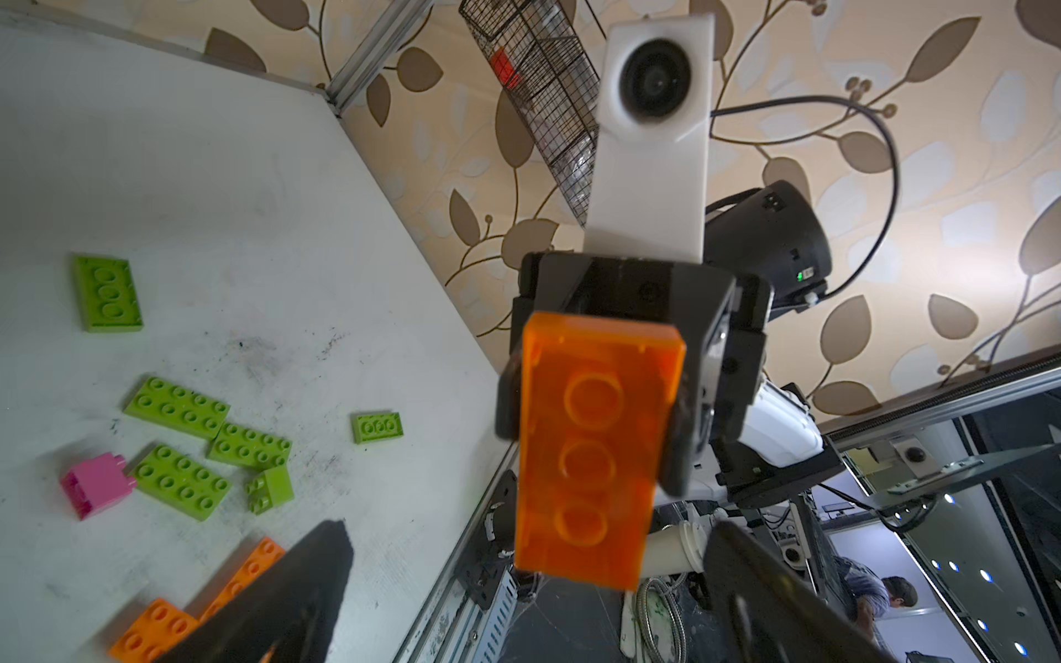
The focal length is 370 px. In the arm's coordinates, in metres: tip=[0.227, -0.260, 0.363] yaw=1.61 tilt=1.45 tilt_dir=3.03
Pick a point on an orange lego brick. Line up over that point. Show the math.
Orange lego brick: pixel (591, 491)
Spot straight below the gripper: (528, 540)
Gap right in the picture ≈ -0.007 m (measured parallel to the ground, though from here the point appears right of the landing spot)
Gap up in the picture ≈ 0.000 m
Picture right, in the arm's axes = (cos(yaw), sin(yaw)) = (cos(1.61), sin(1.61)) = (-0.039, 0.999)
Picture up, in the arm's axes = (-sin(yaw), cos(yaw)) = (-0.999, -0.039)
Move = gap right · picture right + gap up · picture up = -0.007 · (-0.039, 0.999) + 0.000 · (-0.999, -0.039) = (0.000, -0.007) m
Goal = tip + move = (0.227, -0.260) + (0.000, -0.007) = (0.227, -0.267) m
Distance to move = √(0.000² + (-0.007)²) = 0.007 m
Lined up before moving (within 0.02 m)? 0.007 < 0.02, so yes
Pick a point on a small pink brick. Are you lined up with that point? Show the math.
Small pink brick: pixel (97, 487)
Spot straight below the gripper: (528, 540)
Gap right in the picture ≈ -0.079 m
Gap up in the picture ≈ 0.091 m
Picture right, in the arm's axes = (cos(yaw), sin(yaw)) = (cos(1.61), sin(1.61)) = (-0.039, 0.999)
Picture up, in the arm's axes = (-sin(yaw), cos(yaw)) = (-0.999, -0.039)
Move = gap right · picture right + gap up · picture up = -0.079 · (-0.039, 0.999) + 0.091 · (-0.999, -0.039) = (-0.088, -0.082) m
Goal = tip + move = (0.227, -0.260) + (-0.088, -0.082) = (0.139, -0.342) m
Distance to move = √((-0.088)² + (-0.082)²) = 0.120 m
Lined up (within 0.02 m)? 0.120 ≥ 0.02, so no
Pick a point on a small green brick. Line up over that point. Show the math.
Small green brick: pixel (108, 307)
Spot straight below the gripper: (528, 540)
Gap right in the picture ≈ -0.160 m
Gap up in the picture ≈ 0.208 m
Picture right, in the arm's axes = (cos(yaw), sin(yaw)) = (cos(1.61), sin(1.61)) = (-0.039, 0.999)
Picture up, in the arm's axes = (-sin(yaw), cos(yaw)) = (-0.999, -0.039)
Move = gap right · picture right + gap up · picture up = -0.160 · (-0.039, 0.999) + 0.208 · (-0.999, -0.039) = (-0.202, -0.168) m
Goal = tip + move = (0.227, -0.260) + (-0.202, -0.168) = (0.025, -0.428) m
Distance to move = √((-0.202)² + (-0.168)²) = 0.263 m
Lined up before moving (within 0.02 m)? 0.263 ≥ 0.02, so no
